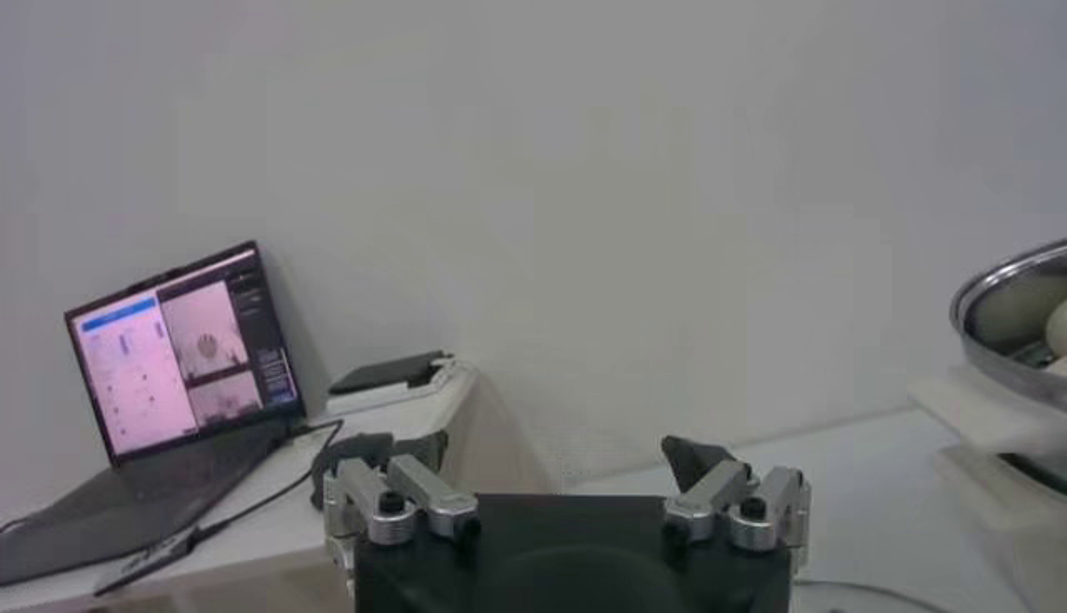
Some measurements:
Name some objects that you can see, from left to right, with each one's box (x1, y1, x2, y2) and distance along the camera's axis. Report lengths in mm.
black laptop: [0, 242, 303, 585]; 779 mm
black rectangular device: [328, 350, 448, 395]; 684 mm

